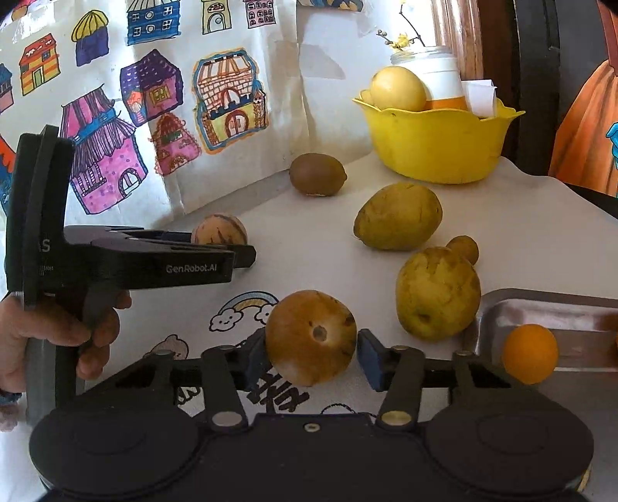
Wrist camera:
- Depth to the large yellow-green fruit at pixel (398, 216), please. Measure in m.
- about 0.203 metres
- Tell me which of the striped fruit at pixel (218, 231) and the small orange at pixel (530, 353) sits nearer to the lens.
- the small orange
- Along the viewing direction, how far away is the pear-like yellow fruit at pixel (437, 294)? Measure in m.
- about 0.134 metres
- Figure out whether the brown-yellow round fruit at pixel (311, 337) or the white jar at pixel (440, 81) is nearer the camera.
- the brown-yellow round fruit
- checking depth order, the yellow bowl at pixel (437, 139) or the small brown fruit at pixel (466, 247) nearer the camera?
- the small brown fruit
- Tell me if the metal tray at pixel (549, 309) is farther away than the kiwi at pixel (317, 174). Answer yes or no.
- no
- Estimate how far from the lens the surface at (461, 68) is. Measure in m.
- about 0.310 metres
